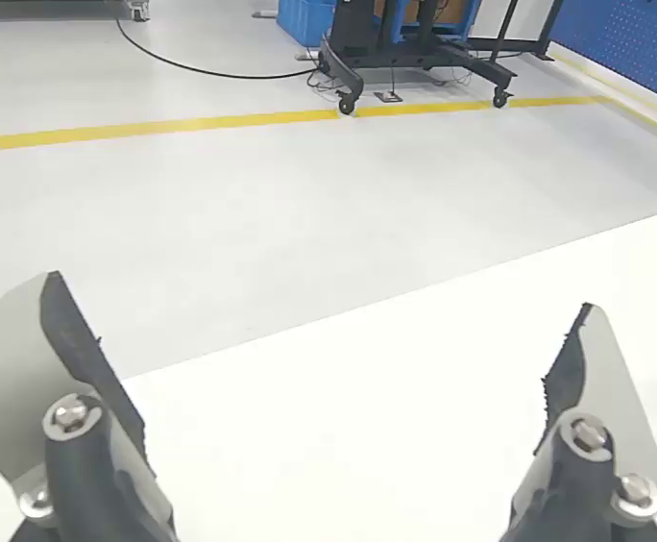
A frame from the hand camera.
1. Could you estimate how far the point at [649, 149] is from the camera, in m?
2.462 m
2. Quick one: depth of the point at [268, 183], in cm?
160.6 cm
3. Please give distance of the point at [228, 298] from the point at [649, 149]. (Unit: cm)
251.3 cm
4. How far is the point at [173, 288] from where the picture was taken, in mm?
1185 mm
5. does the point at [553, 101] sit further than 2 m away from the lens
yes
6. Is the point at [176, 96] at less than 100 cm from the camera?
no
